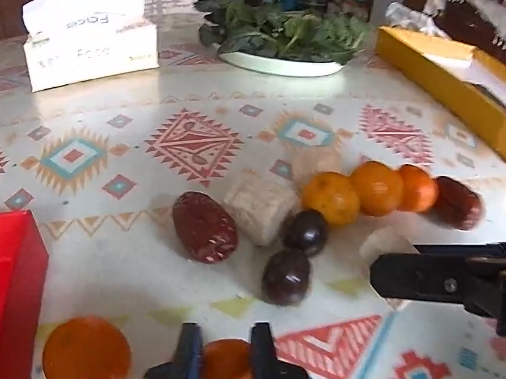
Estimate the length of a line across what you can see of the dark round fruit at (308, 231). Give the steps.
Actual size ≈ 2.2 cm
Endpoints: (288, 223), (327, 239)
Apparent size = √((327 - 288)² + (239 - 223)²) = 42 px
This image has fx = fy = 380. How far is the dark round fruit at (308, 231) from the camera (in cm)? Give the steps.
Depth = focal length × actual size / apparent size = 380 × 2.2 / 42 = 19.9 cm
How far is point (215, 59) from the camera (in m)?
0.407
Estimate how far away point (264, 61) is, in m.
0.364
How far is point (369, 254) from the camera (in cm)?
15.7
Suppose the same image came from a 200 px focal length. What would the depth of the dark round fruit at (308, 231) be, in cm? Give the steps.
Depth = focal length × actual size / apparent size = 200 × 2.2 / 42 = 10.5 cm
